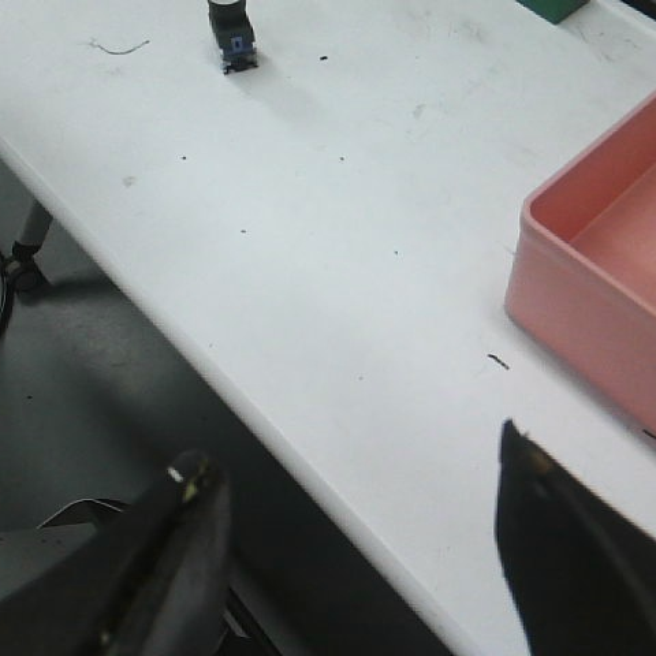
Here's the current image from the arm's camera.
(1) Estimate how far the pink bin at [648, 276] sits to the left or right of the gripper tips. [meters] Return JSON. Use signs: + is right.
Solution: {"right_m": 0.19}
(2) gripper pushed 0.16 meters where it points... still short of the pink bin? Return JSON.
Solution: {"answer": true}
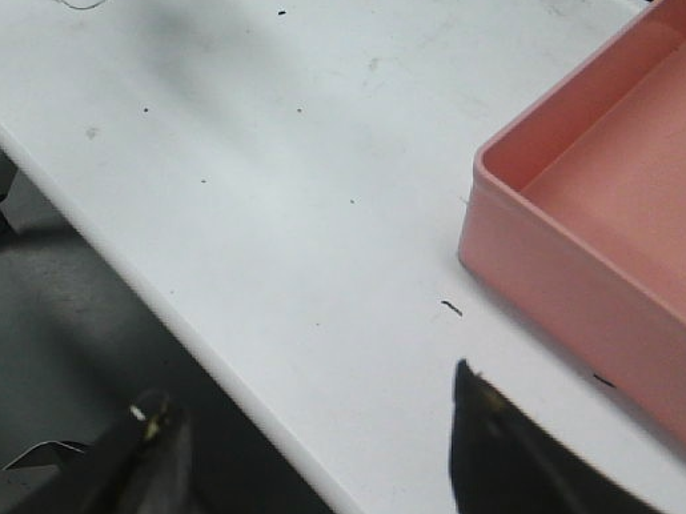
(3) Estimate how far the pink bin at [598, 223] sits to the left or right of the gripper tips. [meters] Return JSON. Positive means right.
Solution: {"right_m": 0.19}
(4) gripper pushed 0.7 meters where it points... still short of the pink bin? Return JSON.
Solution: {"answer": false}
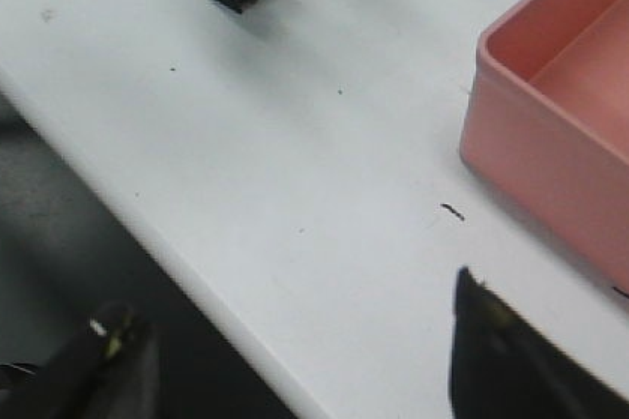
(5) Estimate how far the pink bin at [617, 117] sits to the left or right of the gripper tips. [meters] Return JSON. Positive means right.
Solution: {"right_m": 0.19}
(6) gripper pushed 0.17 meters where it points... still short of the pink bin? Return JSON.
Solution: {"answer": true}
